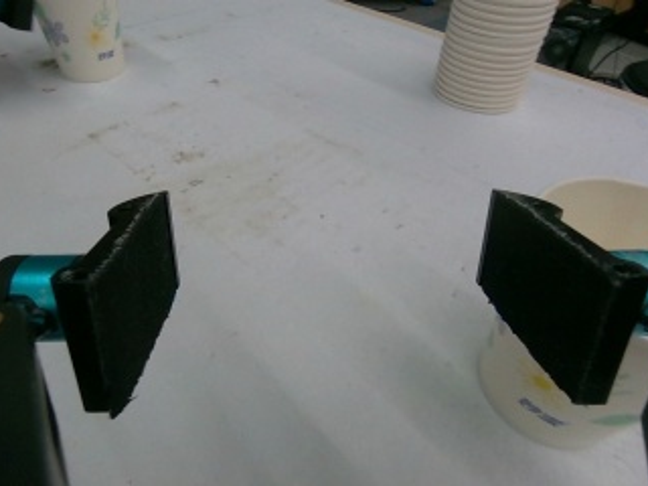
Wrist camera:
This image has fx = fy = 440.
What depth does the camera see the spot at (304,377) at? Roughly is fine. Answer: Around 184 mm.
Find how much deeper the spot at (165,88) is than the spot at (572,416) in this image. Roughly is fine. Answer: Around 209 mm.
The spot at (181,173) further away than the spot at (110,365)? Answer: Yep.
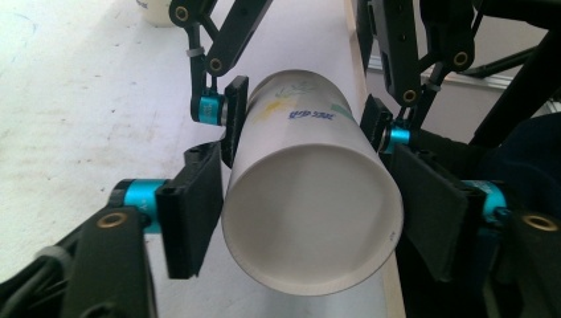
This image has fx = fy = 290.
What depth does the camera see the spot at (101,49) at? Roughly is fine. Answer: Around 262 mm.
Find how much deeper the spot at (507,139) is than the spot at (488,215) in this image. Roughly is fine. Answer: Around 234 mm.
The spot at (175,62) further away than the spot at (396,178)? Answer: Yep.
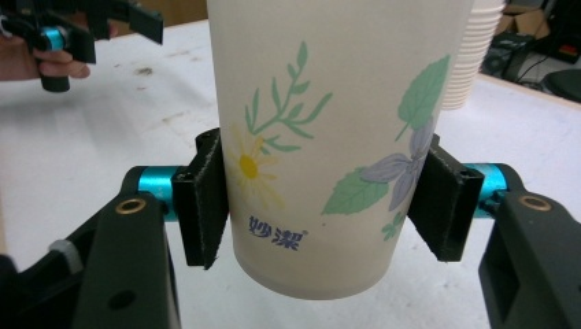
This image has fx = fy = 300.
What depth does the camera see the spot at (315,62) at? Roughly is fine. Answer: Around 57 mm.
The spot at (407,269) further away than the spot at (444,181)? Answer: Yep.
